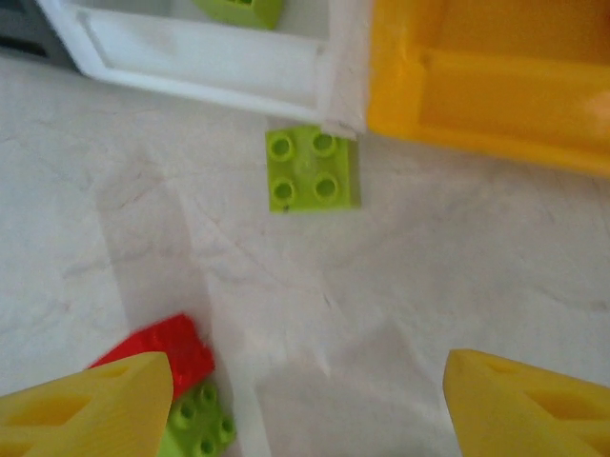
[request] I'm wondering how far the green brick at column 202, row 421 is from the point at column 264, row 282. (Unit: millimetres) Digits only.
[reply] 65
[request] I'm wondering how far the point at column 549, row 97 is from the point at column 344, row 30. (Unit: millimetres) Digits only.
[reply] 53
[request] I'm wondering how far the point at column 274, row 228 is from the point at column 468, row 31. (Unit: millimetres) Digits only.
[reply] 103
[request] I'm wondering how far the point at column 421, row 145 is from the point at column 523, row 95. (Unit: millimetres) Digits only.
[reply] 50
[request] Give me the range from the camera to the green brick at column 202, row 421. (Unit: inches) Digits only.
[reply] 6.3
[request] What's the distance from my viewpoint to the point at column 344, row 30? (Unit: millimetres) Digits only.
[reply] 94
